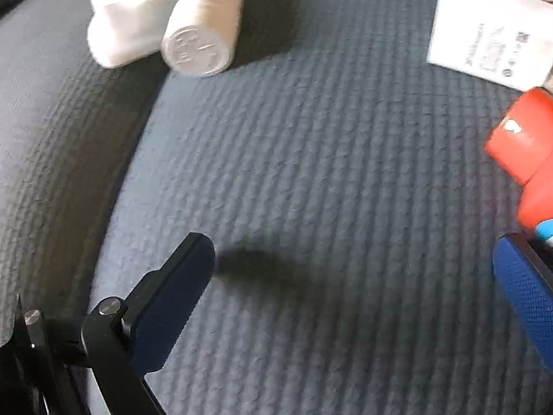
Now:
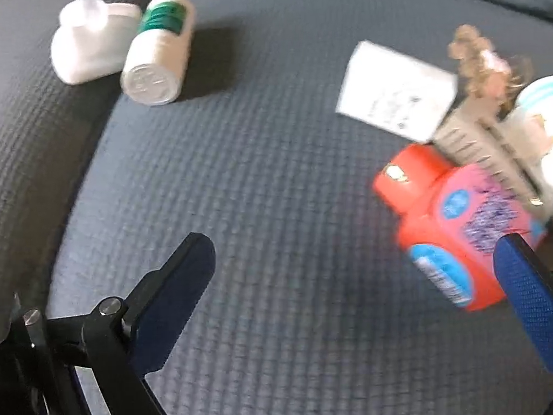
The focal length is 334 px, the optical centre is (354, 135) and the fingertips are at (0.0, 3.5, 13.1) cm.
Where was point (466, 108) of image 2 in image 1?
out of view
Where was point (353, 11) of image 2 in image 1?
out of view
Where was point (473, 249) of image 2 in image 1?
out of view
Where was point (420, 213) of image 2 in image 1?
[552, 178]
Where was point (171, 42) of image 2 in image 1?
[218, 2]
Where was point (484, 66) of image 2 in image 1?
out of view
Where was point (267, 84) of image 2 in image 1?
[337, 40]
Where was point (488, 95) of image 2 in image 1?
out of view
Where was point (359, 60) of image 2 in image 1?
out of view
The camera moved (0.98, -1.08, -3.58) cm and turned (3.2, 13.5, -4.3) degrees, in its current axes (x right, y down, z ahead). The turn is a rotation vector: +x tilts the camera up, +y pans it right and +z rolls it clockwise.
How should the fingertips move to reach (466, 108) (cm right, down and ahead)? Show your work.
Match in image 1: out of view, so can't triangulate
Estimated depth ~ 17.9 cm
Right of the camera ~ 6.2 cm
Down from the camera ~ -1.5 cm
From the fingertips = (right, down, depth) - fingertips = (6.2, -1.5, 17.9) - (0.0, 3.5, 13.1) = (6.2, -5.0, 4.8) cm
Is that point where the fingertips would close? no
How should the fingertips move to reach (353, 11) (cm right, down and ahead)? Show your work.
Match in image 1: out of view, so can't triangulate
Estimated depth ~ 26.5 cm
Right of the camera ~ -0.1 cm
Down from the camera ~ -10.3 cm
From the fingertips = (right, down, depth) - fingertips = (-0.1, -10.3, 26.5) - (0.0, 3.5, 13.1) = (-0.1, -13.8, 13.4) cm
Is that point where the fingertips would close? no
